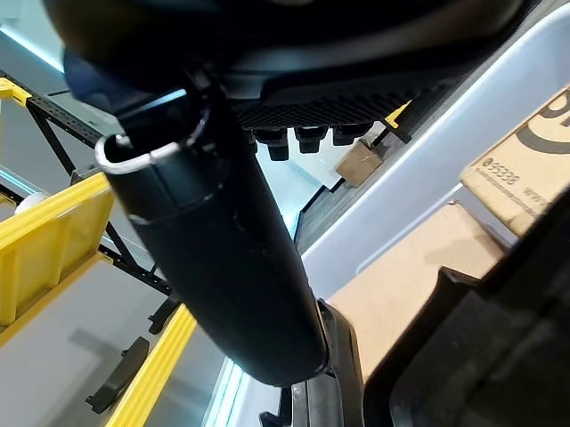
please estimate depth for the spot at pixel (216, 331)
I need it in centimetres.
6.6 centimetres.
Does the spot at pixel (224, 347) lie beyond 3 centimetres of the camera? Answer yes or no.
Yes.
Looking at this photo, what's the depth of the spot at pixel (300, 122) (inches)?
2.8 inches.
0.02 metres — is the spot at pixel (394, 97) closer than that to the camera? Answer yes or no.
No.
